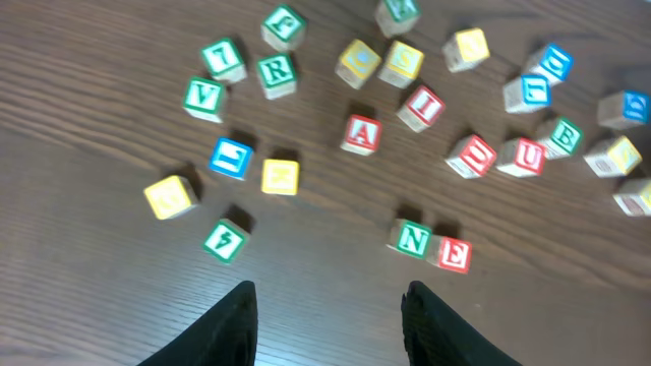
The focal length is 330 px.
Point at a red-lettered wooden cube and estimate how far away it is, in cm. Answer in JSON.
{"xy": [423, 107], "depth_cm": 32.2}
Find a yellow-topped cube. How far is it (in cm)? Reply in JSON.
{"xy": [360, 60], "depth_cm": 31.7}
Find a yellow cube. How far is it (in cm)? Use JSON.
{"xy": [279, 169], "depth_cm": 30.0}
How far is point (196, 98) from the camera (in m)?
0.296
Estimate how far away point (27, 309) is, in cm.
29.4
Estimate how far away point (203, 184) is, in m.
0.320
